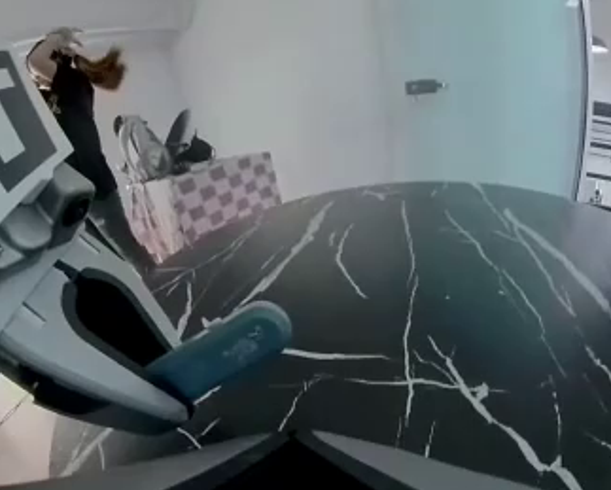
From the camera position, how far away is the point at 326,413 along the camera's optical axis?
15.2 centimetres

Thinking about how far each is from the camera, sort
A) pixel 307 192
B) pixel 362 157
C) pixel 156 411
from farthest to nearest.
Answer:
1. pixel 307 192
2. pixel 362 157
3. pixel 156 411

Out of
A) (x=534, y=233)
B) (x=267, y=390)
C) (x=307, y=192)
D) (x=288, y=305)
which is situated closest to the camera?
(x=267, y=390)

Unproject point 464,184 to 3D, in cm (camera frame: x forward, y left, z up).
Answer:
(59.0, -35.0, 14.2)

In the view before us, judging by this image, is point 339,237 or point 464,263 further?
point 339,237

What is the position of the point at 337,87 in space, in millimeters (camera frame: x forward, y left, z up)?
(1795, -210, 1037)

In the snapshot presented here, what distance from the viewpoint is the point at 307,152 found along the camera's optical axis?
2.133 meters

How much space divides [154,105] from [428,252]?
3.206m

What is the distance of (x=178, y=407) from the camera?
4.83 inches

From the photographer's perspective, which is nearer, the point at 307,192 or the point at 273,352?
the point at 273,352

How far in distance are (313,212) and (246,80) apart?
2.167m

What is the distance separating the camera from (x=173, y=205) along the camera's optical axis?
134.8 centimetres

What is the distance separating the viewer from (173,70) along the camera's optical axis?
2.681 m

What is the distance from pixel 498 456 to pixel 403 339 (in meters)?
0.105

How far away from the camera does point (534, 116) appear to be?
1197 millimetres

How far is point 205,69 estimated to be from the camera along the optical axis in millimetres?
2424

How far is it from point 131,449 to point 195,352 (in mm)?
100

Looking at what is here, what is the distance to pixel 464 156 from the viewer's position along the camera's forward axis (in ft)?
4.896

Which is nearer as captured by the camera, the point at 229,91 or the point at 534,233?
the point at 534,233

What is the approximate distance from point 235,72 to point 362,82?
116.8 centimetres

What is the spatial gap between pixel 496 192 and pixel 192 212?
130.1 centimetres

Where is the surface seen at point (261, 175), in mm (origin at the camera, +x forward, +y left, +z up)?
(1692, 257, 422)

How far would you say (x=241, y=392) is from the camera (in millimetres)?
177
